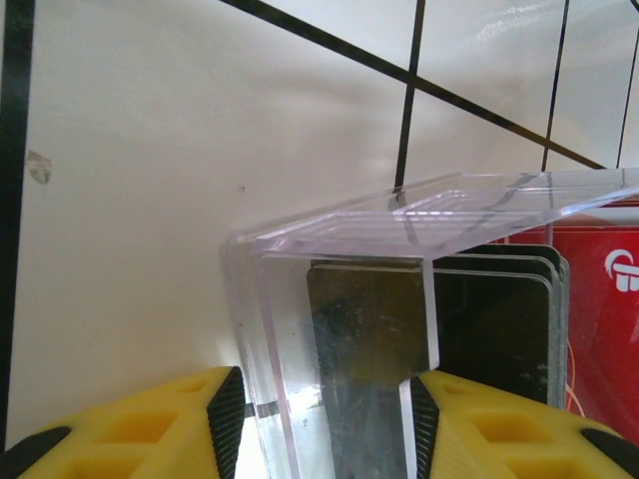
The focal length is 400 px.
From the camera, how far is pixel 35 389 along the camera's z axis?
0.075m

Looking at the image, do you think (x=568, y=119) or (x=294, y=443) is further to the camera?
(x=568, y=119)

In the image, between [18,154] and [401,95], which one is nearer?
[18,154]

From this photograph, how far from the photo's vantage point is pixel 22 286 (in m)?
0.072

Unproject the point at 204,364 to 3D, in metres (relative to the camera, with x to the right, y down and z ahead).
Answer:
(-0.027, 0.030, 0.095)

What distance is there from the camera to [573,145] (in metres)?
0.205

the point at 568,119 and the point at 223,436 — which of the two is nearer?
the point at 223,436

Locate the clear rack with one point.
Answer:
[340, 235]

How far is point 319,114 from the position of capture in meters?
0.106

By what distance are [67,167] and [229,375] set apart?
5.2 centimetres

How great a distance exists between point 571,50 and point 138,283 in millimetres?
219

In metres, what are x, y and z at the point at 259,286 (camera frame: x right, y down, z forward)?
(-0.015, 0.012, 0.102)

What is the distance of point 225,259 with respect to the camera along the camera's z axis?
9.5 cm

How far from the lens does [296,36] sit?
9.9 cm

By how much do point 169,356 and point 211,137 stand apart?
0.167 feet

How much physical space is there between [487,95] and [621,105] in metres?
0.150

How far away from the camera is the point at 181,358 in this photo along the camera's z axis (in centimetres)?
9.1

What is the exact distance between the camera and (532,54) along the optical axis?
169 mm
